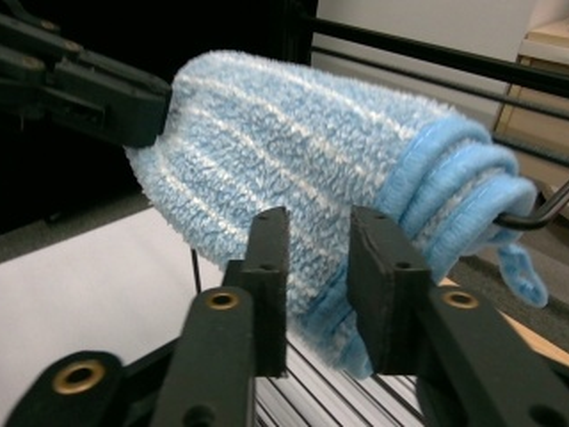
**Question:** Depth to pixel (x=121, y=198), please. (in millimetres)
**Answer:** Around 1629 mm.

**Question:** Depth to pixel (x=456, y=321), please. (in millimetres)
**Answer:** Around 61 mm.

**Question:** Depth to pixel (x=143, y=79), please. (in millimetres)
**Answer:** Around 167 mm.

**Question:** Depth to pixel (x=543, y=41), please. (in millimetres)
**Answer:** Around 1047 mm.

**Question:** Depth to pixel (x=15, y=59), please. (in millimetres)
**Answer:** Around 144 mm.

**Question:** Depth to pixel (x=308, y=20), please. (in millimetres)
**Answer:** Around 1284 mm.

